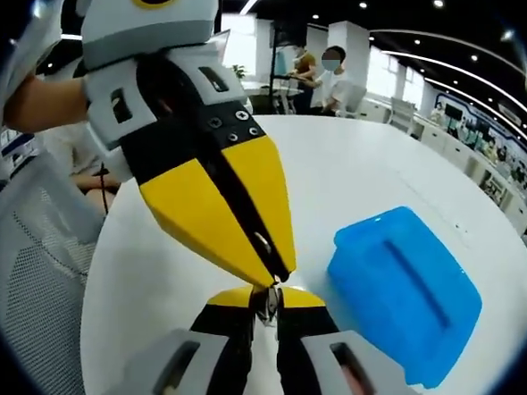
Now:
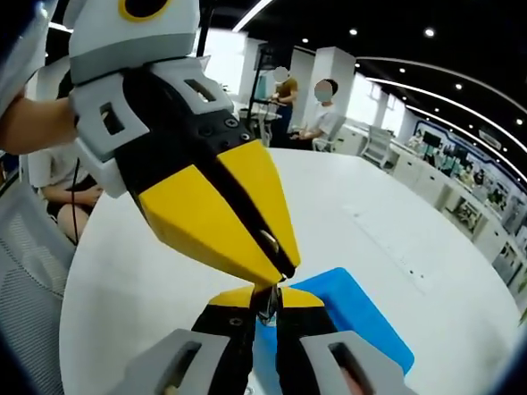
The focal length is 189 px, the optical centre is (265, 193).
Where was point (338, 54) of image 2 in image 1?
[352, 29]
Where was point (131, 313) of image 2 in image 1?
[171, 278]
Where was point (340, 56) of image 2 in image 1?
[354, 30]
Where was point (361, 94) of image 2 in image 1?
[378, 67]
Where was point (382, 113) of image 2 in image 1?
[402, 86]
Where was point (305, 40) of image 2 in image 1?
[315, 16]
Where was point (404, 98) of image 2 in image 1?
[422, 71]
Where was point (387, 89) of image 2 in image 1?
[404, 62]
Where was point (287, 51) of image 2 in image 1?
[300, 28]
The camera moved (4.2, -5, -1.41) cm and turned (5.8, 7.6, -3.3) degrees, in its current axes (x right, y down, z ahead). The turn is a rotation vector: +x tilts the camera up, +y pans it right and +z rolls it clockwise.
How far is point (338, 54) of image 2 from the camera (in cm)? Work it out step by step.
Match in image 1: (352, 29)
Lens distortion: too large to triangulate
Depth by eye ≈ 285.7 cm
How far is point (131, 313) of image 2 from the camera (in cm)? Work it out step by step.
Match in image 1: (171, 278)
Lens distortion: too large to triangulate
Depth by eye ≈ 15.0 cm
